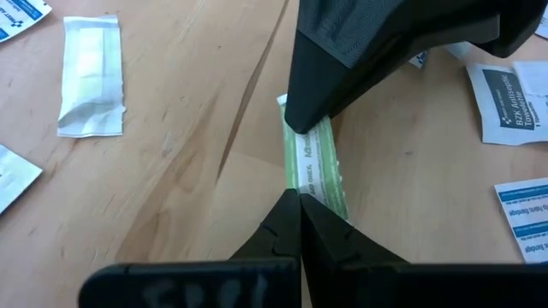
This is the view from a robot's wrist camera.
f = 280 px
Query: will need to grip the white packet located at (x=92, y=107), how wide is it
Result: That'd be about 2.3 centimeters.
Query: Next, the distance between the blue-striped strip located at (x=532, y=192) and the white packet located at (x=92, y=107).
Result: Close to 19.9 centimeters.
